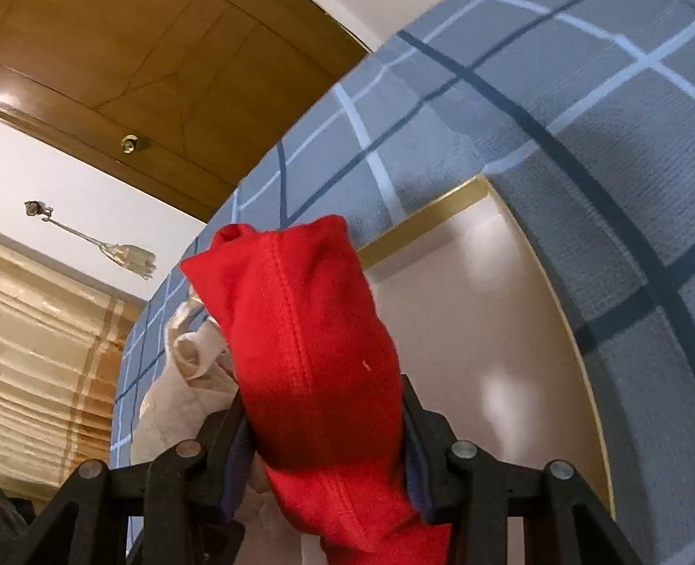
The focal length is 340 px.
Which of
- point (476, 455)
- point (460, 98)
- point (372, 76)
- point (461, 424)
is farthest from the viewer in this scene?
point (372, 76)

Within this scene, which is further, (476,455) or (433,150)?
(433,150)

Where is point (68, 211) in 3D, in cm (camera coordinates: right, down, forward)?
(-106.3, -29.0, 97.4)

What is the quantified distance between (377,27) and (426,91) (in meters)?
1.042

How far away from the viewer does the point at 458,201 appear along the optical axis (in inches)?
6.89

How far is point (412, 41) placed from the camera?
0.998ft

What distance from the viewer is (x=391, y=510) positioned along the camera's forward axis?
80mm

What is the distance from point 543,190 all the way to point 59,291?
4.921ft

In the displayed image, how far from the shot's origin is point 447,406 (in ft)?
0.481

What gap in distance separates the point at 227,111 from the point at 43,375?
144.2cm

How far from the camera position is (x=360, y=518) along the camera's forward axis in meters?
0.078

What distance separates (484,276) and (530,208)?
0.045 m

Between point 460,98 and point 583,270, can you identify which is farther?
point 460,98

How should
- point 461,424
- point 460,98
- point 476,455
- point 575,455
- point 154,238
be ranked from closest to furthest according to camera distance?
point 476,455 < point 575,455 < point 461,424 < point 460,98 < point 154,238

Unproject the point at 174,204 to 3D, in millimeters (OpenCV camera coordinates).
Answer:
(-655, -305, 1172)

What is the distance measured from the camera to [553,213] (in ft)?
0.479

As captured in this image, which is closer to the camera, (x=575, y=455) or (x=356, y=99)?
(x=575, y=455)

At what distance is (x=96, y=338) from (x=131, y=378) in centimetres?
86.5

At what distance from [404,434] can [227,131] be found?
1.267m

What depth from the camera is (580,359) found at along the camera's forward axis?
10.8cm

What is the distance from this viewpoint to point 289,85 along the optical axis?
110.2 cm

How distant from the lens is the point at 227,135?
3.675 ft

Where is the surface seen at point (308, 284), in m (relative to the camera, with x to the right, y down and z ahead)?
(-0.010, 0.001, 0.088)
